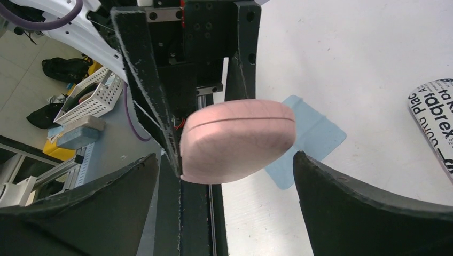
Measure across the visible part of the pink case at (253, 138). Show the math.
Actual span ≈ 6.1 cm
Edge pixels: (181, 147), (295, 134)
Apparent span = √((295 − 181)² + (147 − 134)²) = 115 px
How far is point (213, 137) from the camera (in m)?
0.107
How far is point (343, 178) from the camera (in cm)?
9.8
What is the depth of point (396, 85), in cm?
34.8
